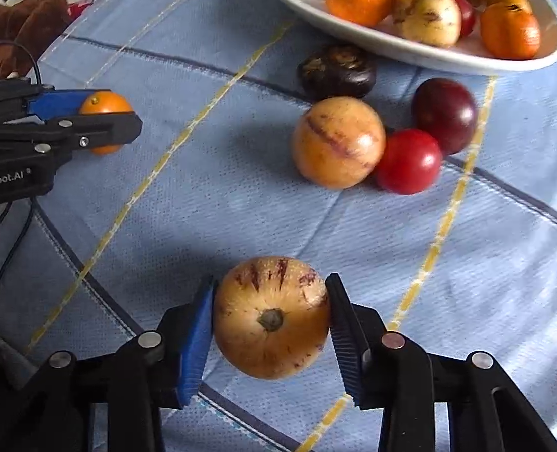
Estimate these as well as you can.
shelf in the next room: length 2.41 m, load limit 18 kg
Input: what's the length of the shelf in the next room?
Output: The shelf in the next room is 2.41 m long.
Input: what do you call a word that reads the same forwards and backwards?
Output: It's called a palindrome, like "level".
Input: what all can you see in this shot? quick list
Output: Black gripper jaws with blue pads, several small round fruits or vegetables, part of a white dish, and a blue cloth with yellow and dark lines.
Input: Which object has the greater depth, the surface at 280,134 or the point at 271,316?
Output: The surface at 280,134.
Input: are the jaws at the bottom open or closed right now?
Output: Partly open, around a round item
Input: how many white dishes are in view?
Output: Just one, partly visible
